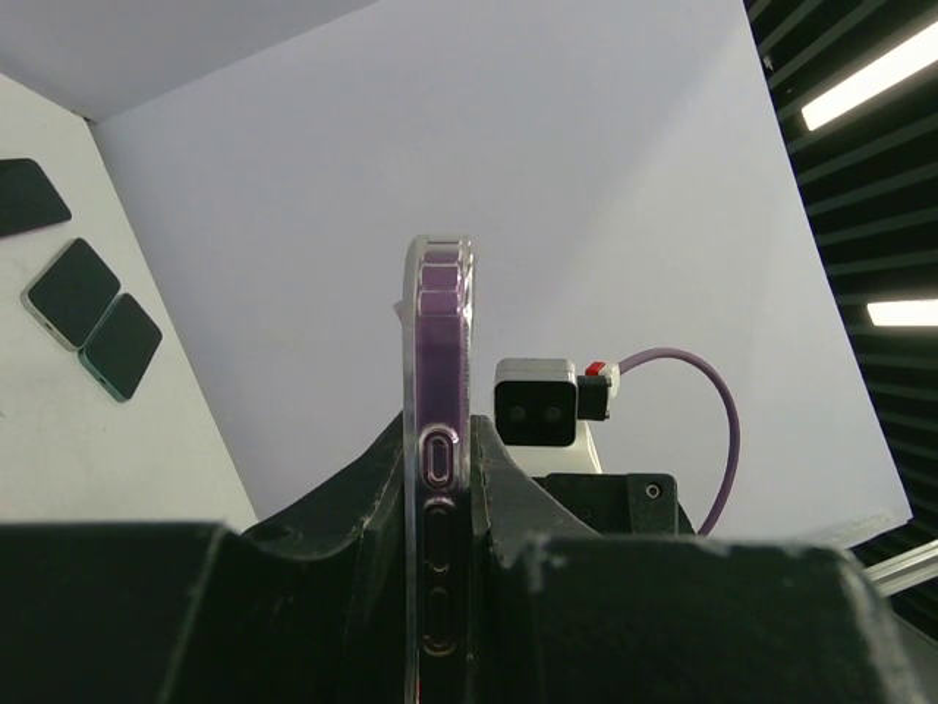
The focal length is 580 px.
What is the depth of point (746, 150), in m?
0.867
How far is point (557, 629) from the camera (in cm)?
3.1
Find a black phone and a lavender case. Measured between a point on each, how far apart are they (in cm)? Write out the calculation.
Black phone: at (31, 201), depth ≈ 58.7 cm
Lavender case: at (437, 272), depth ≈ 9.9 cm
Difference across the image ≈ 46.7 cm
Depth difference = 58.7 − 9.9 = 48.8 cm
Straight-line distance = √(difference across the image² + depth difference²) = √(46.7² + 48.8²) = 67.5 cm
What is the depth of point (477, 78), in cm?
83.3
